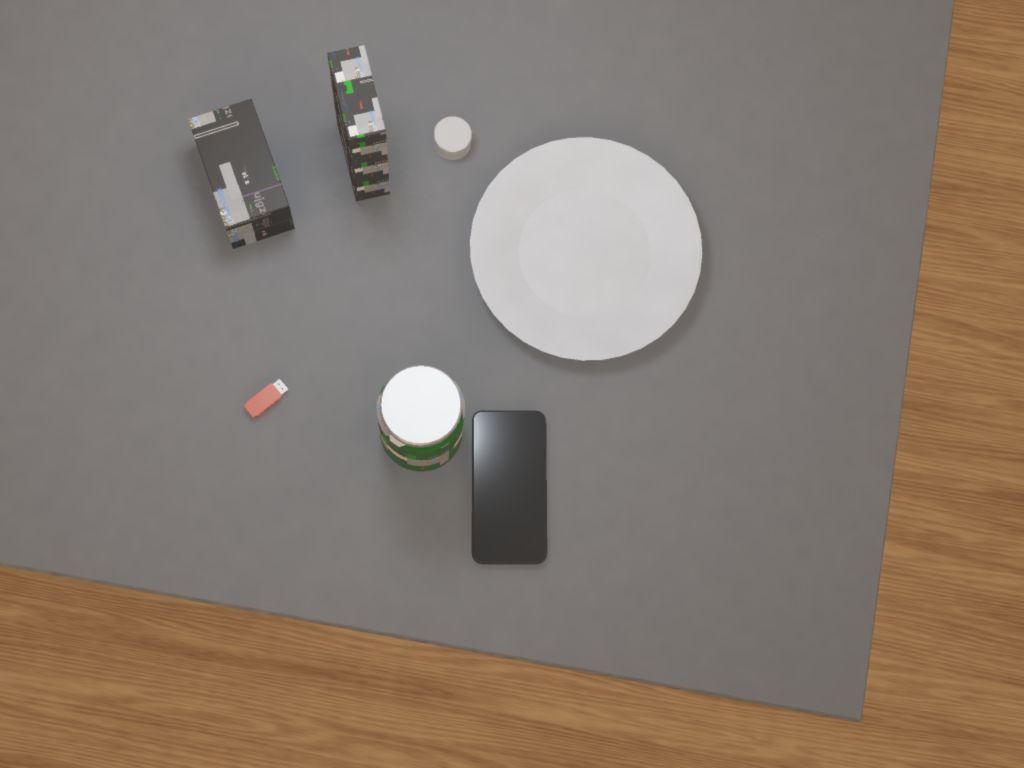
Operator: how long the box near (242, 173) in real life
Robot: ~0.14 m
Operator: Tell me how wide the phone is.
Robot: ~0.08 m
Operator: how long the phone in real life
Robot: ~0.16 m
